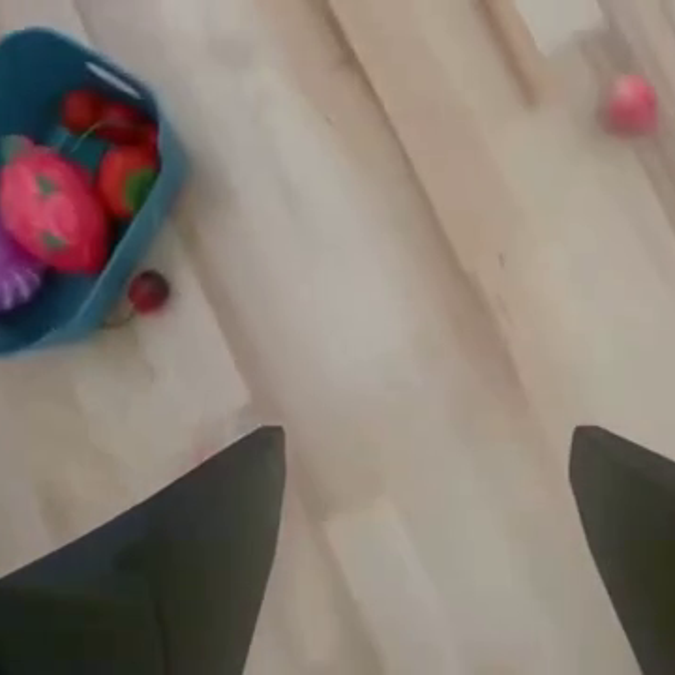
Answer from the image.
If the camera swivels sideways, in which direction, left or right, does the dark red cherry at (147,291) get centred before it is lost? Answer: Left
Trimming one side off the image so that the dark red cherry at (147,291) is cut out, which side goes, the left or right? Answer: Left
